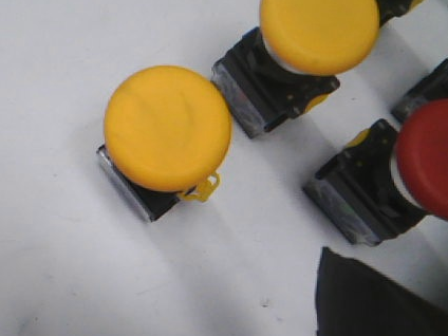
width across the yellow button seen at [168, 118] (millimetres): 37
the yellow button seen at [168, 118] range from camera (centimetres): 15
